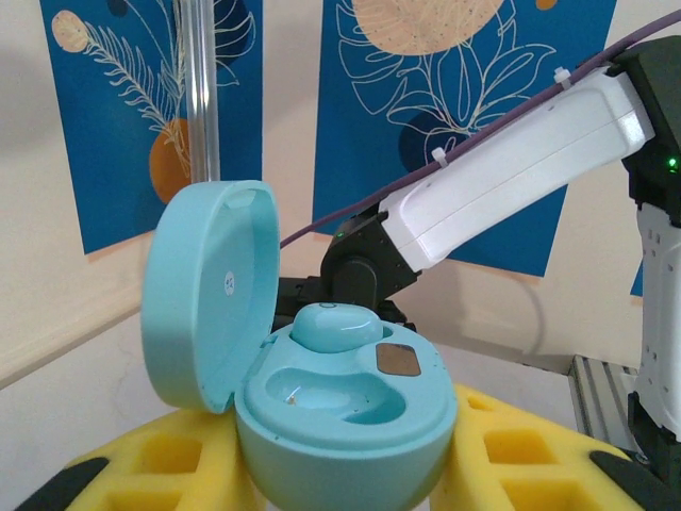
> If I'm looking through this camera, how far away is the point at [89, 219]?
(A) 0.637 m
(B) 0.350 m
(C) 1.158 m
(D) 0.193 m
A
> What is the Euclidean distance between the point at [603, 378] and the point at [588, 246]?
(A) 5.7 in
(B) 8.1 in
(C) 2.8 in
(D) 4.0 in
B
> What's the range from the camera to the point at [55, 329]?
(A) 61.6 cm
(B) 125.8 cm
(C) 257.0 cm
A
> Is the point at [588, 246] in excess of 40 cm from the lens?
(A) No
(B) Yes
B
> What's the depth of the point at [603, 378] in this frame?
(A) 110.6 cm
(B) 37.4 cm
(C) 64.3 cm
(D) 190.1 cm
C
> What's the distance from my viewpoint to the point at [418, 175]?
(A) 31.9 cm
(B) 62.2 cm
A
